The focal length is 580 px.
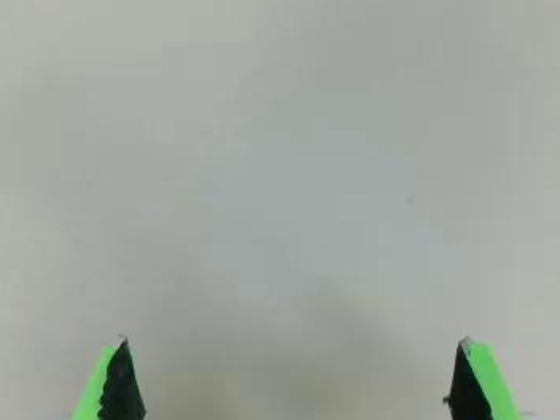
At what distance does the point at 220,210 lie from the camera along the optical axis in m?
0.254

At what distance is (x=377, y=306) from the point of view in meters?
0.257

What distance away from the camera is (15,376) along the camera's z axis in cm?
23.2

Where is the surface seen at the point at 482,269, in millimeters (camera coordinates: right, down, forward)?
(98, 29, 267)

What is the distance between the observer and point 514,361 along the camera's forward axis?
0.263 m

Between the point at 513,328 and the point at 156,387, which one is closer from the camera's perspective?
the point at 156,387

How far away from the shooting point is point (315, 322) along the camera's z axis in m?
0.253

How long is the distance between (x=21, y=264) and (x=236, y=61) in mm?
136

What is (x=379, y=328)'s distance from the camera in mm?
256

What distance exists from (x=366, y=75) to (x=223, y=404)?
167 mm

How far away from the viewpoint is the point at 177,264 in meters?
0.249

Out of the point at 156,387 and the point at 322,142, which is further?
the point at 322,142

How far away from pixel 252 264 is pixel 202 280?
0.075 ft

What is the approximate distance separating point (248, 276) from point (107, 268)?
0.205 ft

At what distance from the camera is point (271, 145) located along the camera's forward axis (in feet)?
0.857

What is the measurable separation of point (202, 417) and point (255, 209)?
3.76 inches

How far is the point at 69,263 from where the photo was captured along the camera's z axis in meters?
0.243

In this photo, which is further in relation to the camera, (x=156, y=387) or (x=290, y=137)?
(x=290, y=137)

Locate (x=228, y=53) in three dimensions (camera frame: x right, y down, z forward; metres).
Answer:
(-0.025, -0.074, 0.265)

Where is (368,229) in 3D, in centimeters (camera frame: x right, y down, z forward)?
(4.0, 0.9, 26.2)

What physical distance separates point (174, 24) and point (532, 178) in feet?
0.640
